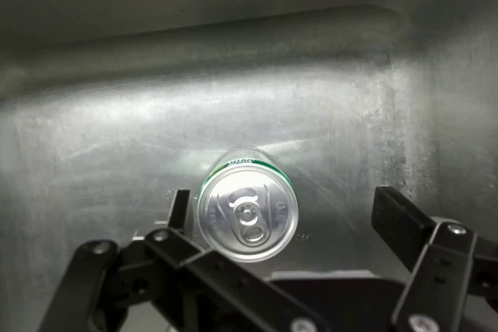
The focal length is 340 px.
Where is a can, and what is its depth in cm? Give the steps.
Position in the image: (247, 202)
Endpoints: (205, 179), (293, 234)
Size in pixels = √((293 − 205)² + (234 − 179)²) = 104 px
True size ≈ 5.4 cm
Distance from the camera = focal length × true size / size in pixels = 340 × 5.4 / 104 = 17.7 cm
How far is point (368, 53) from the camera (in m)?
0.259
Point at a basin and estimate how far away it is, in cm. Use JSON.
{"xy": [92, 97], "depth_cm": 27.2}
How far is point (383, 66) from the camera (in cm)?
25.9
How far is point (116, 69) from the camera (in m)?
0.269
